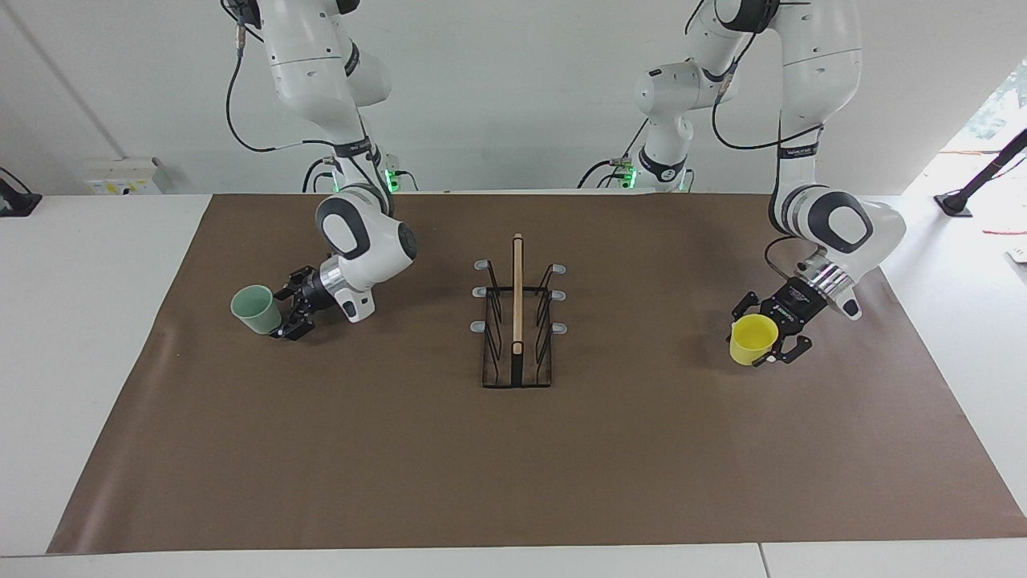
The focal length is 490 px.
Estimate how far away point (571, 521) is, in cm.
80.8
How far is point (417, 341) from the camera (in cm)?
99.5
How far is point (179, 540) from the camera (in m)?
0.779
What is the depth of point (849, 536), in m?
0.802
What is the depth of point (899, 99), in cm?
181.0
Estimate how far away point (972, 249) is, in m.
1.182
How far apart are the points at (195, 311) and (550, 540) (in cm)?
83.5
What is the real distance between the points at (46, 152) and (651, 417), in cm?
229.4
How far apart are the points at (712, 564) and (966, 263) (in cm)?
97.5
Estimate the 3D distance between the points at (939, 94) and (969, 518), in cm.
165.9
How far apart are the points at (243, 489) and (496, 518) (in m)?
0.427
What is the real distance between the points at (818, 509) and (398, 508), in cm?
70.1
